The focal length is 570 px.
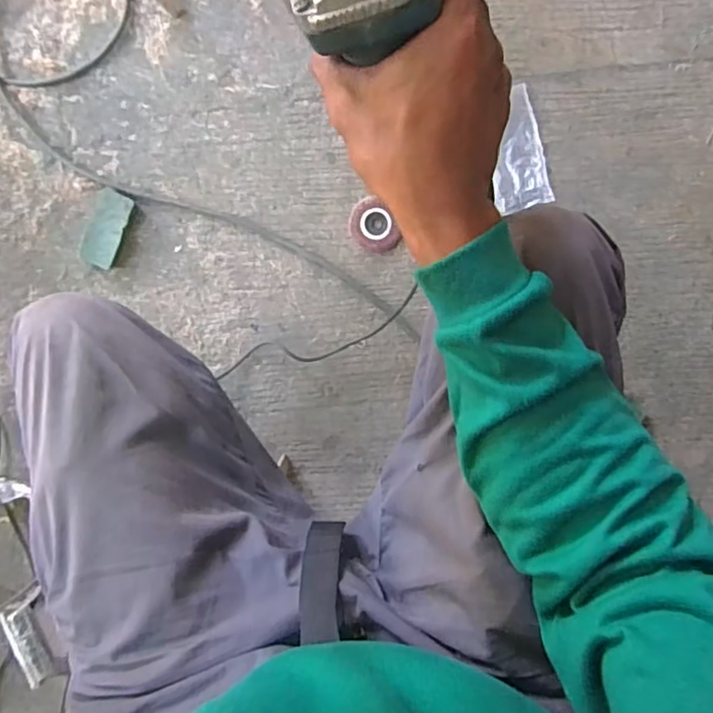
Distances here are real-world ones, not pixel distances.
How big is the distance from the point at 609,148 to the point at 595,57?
0.153 m

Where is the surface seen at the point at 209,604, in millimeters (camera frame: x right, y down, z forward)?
(-116, 201, 479)

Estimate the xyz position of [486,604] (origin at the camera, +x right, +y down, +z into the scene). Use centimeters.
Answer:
(9.0, 16.9, 38.0)

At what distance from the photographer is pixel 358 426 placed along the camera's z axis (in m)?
0.985

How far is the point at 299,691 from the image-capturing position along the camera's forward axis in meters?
0.345

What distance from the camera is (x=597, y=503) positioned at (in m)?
0.302

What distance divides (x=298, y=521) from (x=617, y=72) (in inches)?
34.09

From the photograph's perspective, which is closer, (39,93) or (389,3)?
(389,3)

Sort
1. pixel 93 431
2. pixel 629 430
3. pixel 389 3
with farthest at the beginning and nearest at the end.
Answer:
pixel 93 431 → pixel 629 430 → pixel 389 3

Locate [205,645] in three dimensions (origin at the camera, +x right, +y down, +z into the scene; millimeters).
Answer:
(-114, 224, 458)

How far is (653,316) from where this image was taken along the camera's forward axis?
0.920 m

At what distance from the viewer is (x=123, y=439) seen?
506 mm

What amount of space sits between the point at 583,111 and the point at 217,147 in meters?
0.613

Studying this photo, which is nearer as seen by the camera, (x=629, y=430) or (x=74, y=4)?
(x=629, y=430)

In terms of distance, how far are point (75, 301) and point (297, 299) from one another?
446mm

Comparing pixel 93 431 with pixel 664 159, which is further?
pixel 664 159

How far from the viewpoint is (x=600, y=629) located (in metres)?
0.291

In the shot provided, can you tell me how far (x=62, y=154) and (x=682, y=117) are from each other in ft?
3.393

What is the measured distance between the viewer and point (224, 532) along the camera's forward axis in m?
0.514

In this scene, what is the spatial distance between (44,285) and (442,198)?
3.047ft

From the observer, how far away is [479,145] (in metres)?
0.297

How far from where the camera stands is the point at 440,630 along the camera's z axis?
419 millimetres

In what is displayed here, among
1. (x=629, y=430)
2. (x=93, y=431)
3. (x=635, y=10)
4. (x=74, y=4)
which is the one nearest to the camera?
(x=629, y=430)
